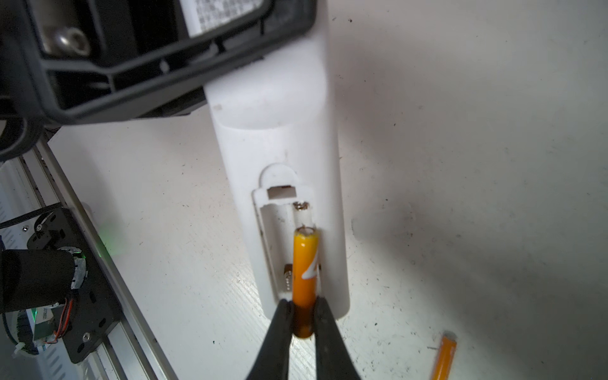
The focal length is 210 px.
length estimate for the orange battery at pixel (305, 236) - 4 cm
